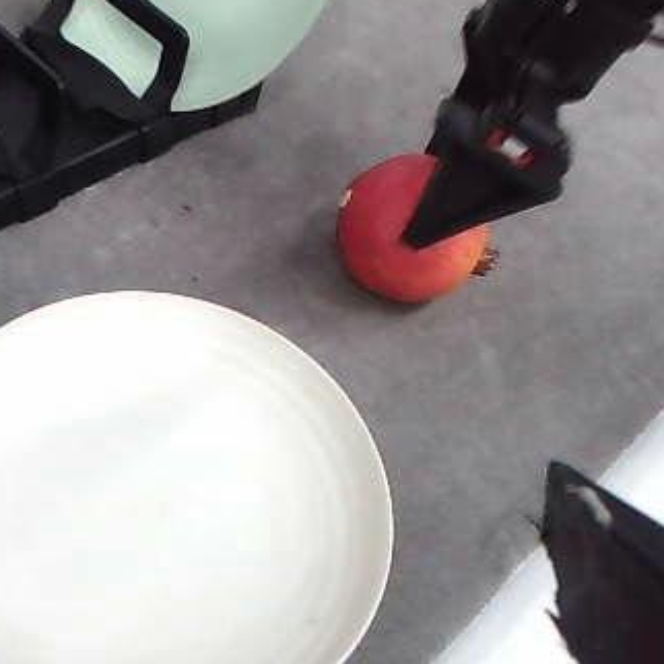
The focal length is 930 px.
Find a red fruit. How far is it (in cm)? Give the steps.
Pixel: (380, 198)
Opposite edges: (375, 165), (440, 294)
Size in the image = √((440 − 375)² + (294 − 165)²) = 144 px
True size ≈ 7.8 cm
Depth = focal length × true size / size in the image = 930 × 7.8 / 144 = 50.4 cm
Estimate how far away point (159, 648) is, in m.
0.37
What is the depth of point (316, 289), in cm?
52.5
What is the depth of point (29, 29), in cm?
59.2
